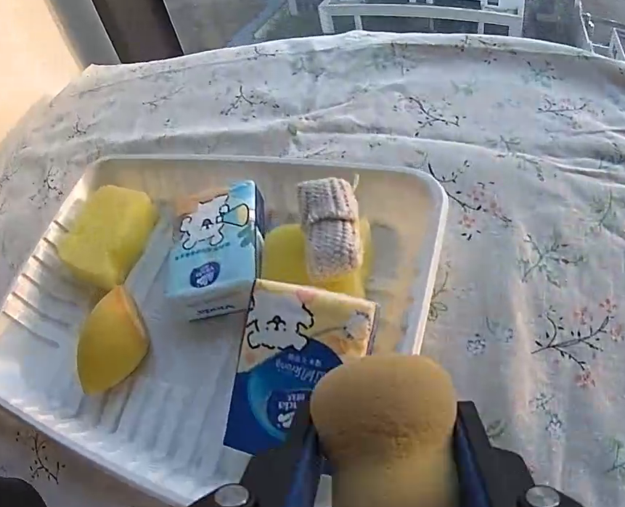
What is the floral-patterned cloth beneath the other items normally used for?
It is normally used to cover and protect a table.
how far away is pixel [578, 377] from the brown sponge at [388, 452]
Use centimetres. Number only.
14.2
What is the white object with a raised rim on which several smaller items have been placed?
It is a shallow tray with ridges on its base.
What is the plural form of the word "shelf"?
Shelves
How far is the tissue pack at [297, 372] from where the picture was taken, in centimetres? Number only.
17.1
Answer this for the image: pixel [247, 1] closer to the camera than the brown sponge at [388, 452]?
No.
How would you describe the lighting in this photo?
Natural daylight with soft shadows
